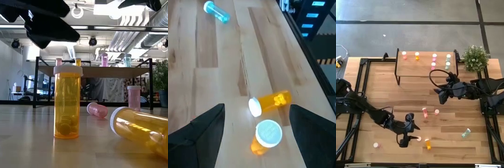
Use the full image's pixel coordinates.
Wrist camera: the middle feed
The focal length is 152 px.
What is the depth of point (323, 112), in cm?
24.6
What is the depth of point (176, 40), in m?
0.30
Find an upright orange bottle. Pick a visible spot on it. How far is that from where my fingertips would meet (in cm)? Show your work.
Where the fingertips would meet: pixel (260, 111), depth ≈ 11.0 cm
Upright orange bottle: pixel (268, 135), depth ≈ 15.1 cm
Forward = object depth − fingertip depth = 15.1 − 11.0 = 4.1 cm
Right of the fingertips ≈ 1.2 cm
Down from the fingertips ≈ 3.1 cm
Straight-line distance = √(forward² + right² + down²) = √(4.1² + 1.2² + 3.1²) = 5.3 cm
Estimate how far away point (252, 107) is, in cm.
22.5
